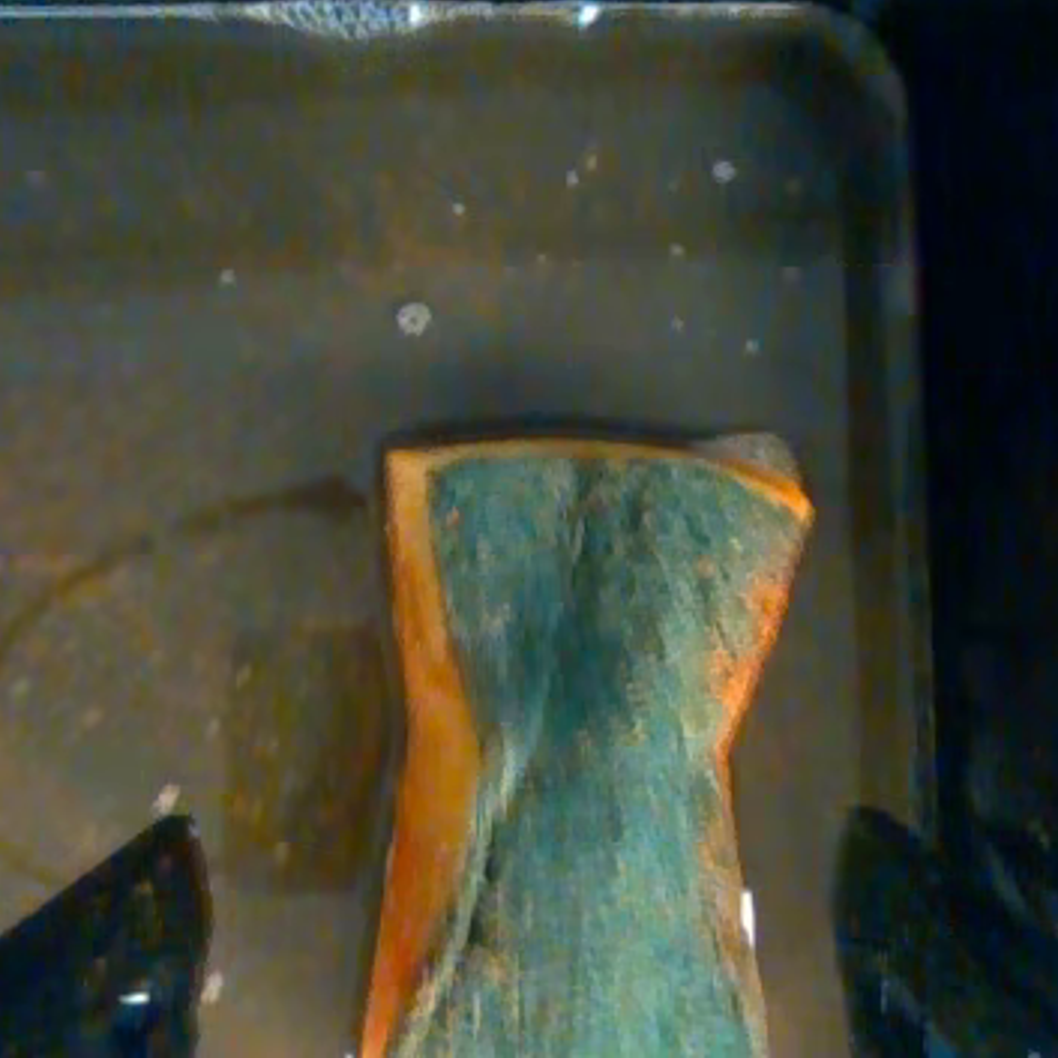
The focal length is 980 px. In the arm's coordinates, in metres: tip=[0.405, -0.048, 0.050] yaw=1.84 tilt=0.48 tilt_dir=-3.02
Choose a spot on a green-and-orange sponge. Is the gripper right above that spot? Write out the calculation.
Green-and-orange sponge: pixel (582, 726)
Where the gripper would land: (507, 801)
Gap right in the image ~ 0.009 m
Gap up in the image ~ 0.010 m
Image right, in the arm's axes = (cos(yaw), sin(yaw)) = (cos(1.84), sin(1.84)) = (-0.266, 0.964)
Image up, in the arm's axes = (-sin(yaw), cos(yaw)) = (-0.964, -0.266)
Move = gap right * image right + gap up * image up = 0.009 * (-0.266, 0.964) + 0.010 * (-0.964, -0.266) = (-0.012, 0.006) m
New position = tip + move = (0.405, -0.048) + (-0.012, 0.006) = (0.393, -0.042) m
Length of the move = sqrt((-0.012)**2 + 0.006**2) = 0.013 m
Lined up (within 0.02 m)? 0.013 < 0.02, so yes
